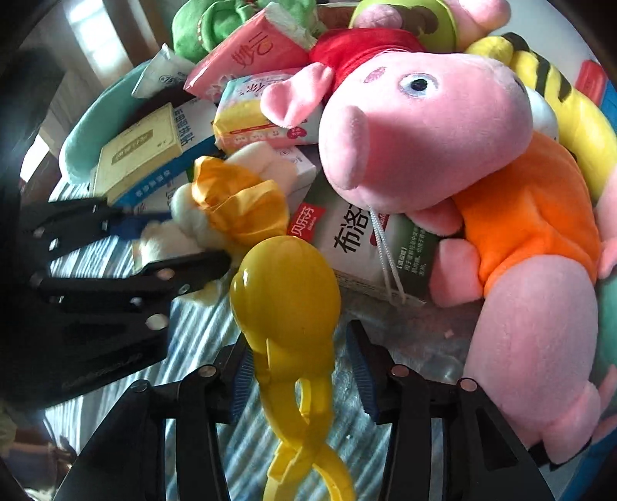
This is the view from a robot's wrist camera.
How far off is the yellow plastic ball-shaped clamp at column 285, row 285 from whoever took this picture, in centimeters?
Approximately 8.0 cm.
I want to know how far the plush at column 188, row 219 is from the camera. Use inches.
Approximately 4.5 in.
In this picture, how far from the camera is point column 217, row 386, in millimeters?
Approximately 70 mm.
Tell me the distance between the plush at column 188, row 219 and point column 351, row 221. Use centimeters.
Approximately 8.9 cm.
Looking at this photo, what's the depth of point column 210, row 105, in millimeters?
Approximately 186 mm.
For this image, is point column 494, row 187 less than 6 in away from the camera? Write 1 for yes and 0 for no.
1
